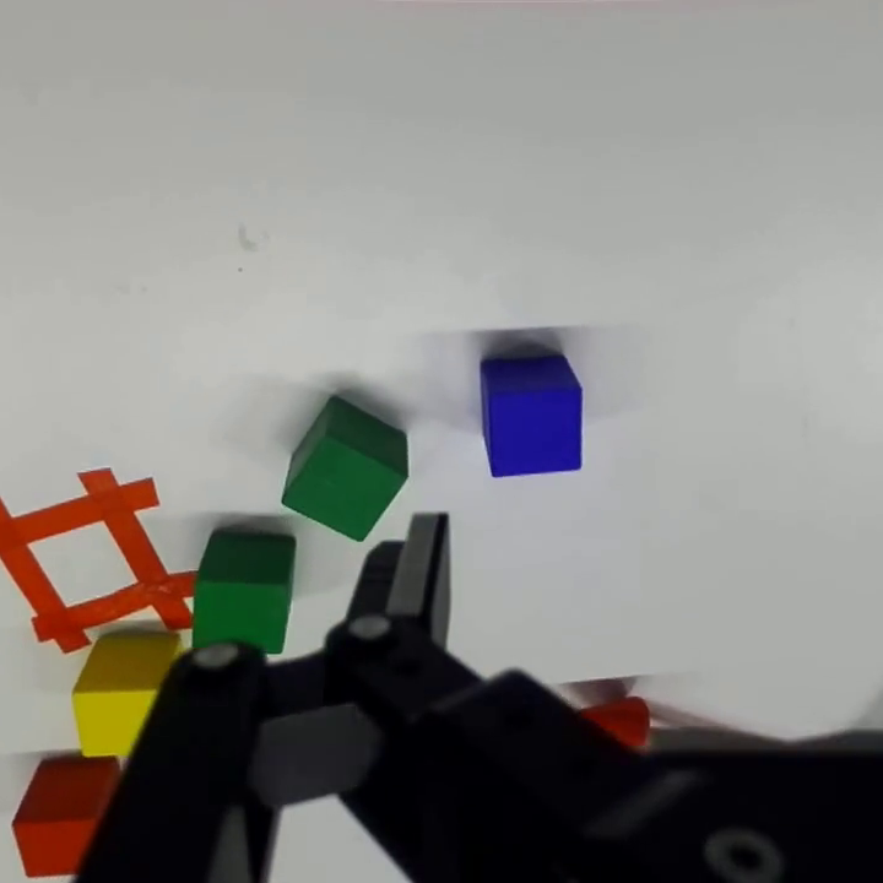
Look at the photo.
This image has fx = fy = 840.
please estimate depth for the blue cube at [532, 417]
In millimeters, please. Roughly is fine.

439

Can you tell how far the yellow cube at [129, 693] is from the camera in millimeters? Roughly is fine.

477

How wide is the blue cube at [532, 417], so I know how far to open the claw in millimeters? Roughly is fine.

52

